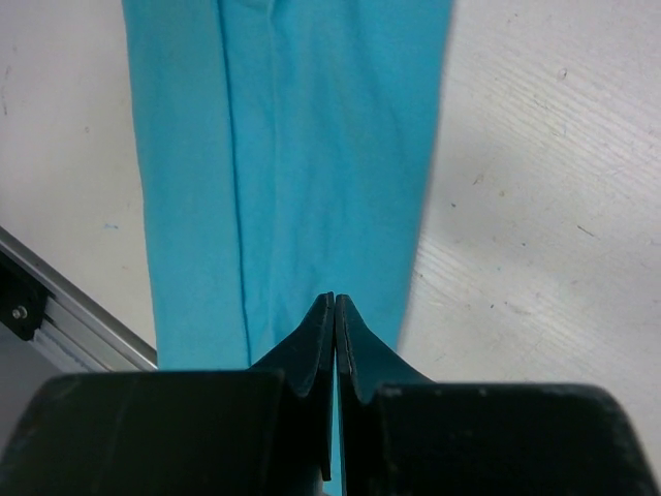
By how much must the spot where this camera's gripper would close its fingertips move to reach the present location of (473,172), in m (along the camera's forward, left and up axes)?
(0.083, -0.079, 0.065)

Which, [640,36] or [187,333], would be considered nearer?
[640,36]

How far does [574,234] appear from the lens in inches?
8.76

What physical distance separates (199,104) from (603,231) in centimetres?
26.4

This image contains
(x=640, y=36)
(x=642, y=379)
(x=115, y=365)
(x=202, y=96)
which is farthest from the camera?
(x=115, y=365)

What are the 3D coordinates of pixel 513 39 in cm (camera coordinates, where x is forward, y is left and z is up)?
(20.9, -9.1, 11.2)

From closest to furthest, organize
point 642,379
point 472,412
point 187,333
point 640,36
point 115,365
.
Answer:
point 472,412 → point 640,36 → point 642,379 → point 187,333 → point 115,365

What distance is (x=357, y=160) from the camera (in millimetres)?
251

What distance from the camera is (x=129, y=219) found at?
335 millimetres

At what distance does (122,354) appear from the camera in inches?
15.05

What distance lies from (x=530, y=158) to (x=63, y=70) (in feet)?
1.150

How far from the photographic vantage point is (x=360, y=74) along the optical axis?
235 millimetres

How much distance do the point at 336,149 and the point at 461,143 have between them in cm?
7.5

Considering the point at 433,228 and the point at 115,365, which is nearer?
the point at 433,228

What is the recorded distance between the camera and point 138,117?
30.2 cm

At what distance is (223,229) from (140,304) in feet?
0.402

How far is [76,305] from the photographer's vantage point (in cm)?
38.4

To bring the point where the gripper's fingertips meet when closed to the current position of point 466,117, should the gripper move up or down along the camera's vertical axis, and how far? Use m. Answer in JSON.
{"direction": "up", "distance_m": 0.095}

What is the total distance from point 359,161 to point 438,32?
8.2 cm

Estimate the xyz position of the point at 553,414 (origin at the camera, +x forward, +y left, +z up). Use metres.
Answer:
(0.032, -0.017, -0.013)

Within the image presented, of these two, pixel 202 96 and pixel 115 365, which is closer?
pixel 202 96

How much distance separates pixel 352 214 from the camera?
260 millimetres

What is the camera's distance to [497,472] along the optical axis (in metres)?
0.029

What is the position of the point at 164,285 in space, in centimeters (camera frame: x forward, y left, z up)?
(33.7, 14.5, -2.6)

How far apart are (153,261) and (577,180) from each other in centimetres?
31.0

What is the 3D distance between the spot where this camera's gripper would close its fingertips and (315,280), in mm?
133

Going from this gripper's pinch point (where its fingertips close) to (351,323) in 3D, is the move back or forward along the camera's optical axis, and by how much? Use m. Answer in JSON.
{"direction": "back", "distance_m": 0.038}
